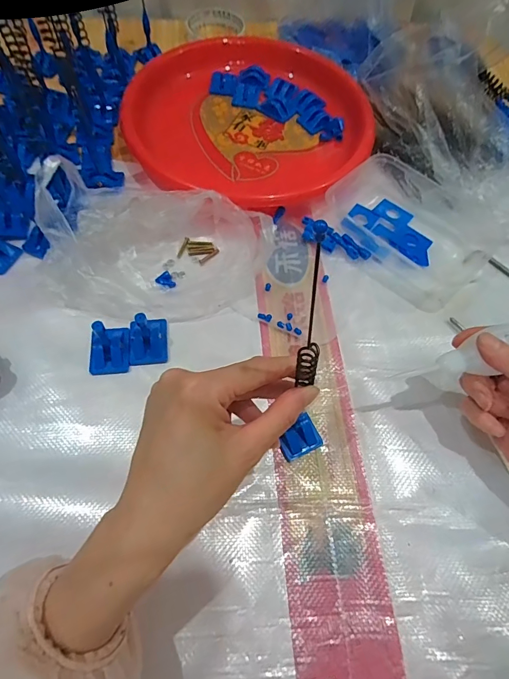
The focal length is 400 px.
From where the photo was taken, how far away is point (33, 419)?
339 mm

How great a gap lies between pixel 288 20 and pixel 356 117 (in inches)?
8.22

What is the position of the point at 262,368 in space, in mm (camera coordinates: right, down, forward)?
(5, 17, 239)

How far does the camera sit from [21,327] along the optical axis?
37.9cm

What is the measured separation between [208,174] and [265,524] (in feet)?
1.249

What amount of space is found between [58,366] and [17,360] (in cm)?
3.7

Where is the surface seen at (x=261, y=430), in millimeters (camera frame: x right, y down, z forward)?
(4, 53, 234)

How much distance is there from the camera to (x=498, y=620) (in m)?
0.292

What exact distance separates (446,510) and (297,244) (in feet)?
0.949

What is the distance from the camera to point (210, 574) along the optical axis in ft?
0.950

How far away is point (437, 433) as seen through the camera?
35.2 centimetres

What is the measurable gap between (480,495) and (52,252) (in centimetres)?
42.5

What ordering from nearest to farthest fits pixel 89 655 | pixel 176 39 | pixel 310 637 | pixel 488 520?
pixel 89 655 < pixel 310 637 < pixel 488 520 < pixel 176 39

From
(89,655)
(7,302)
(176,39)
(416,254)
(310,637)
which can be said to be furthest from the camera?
(176,39)

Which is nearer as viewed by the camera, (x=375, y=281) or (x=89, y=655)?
(x=89, y=655)

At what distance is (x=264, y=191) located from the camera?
47.7 centimetres

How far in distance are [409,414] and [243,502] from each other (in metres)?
0.165

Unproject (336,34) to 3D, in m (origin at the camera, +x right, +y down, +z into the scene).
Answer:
(0.112, -0.416, 0.546)

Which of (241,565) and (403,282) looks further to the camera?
(403,282)

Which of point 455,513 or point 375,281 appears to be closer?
point 455,513

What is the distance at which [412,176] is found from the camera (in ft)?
1.553

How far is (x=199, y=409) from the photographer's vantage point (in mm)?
214

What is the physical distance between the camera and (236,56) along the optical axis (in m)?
0.502
